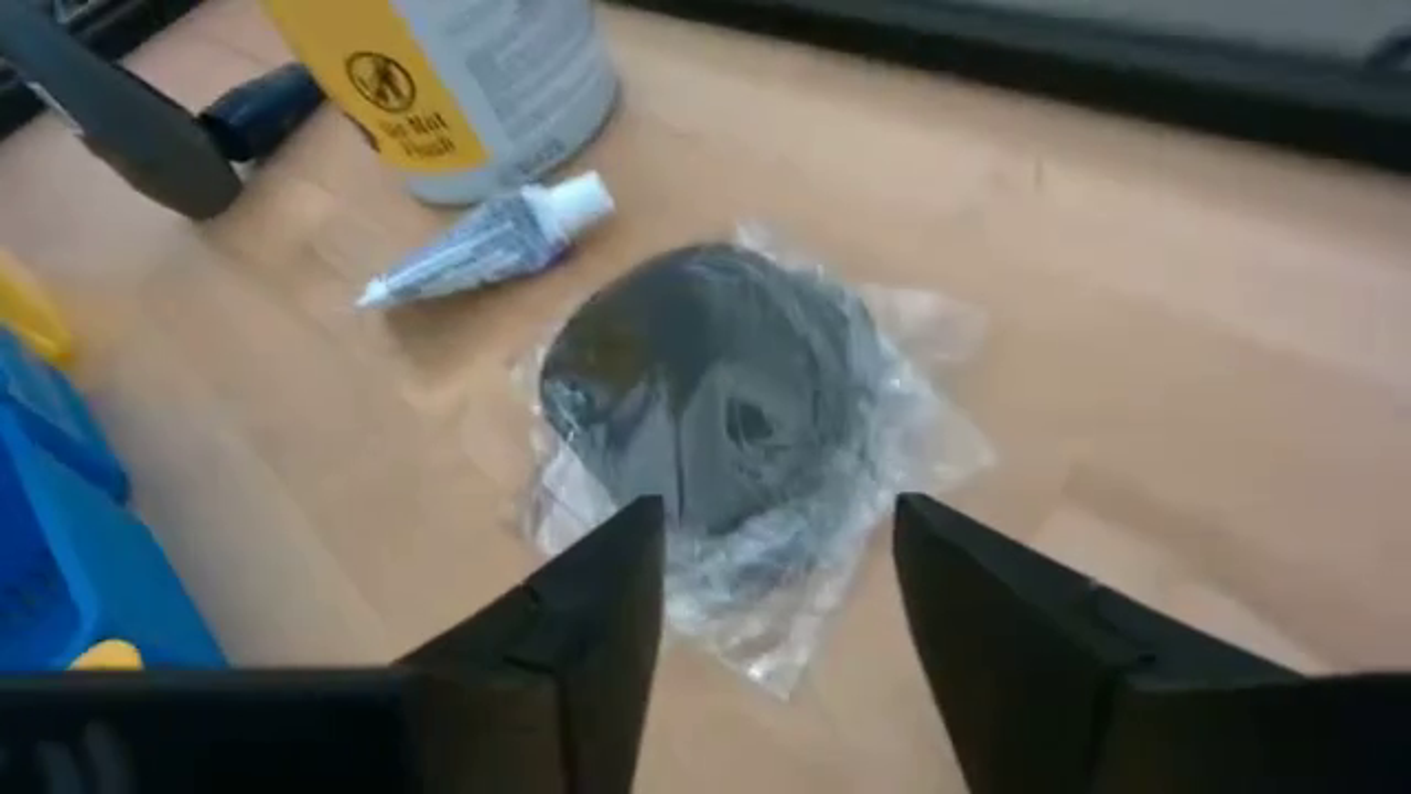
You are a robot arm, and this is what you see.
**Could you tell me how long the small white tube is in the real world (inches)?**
It's 3.6 inches long.

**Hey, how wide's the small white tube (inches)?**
About 1.0 inches, judging by the image.

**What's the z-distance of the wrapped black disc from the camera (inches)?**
7.3 inches from the camera.

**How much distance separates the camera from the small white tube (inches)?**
9.8 inches, roughly.

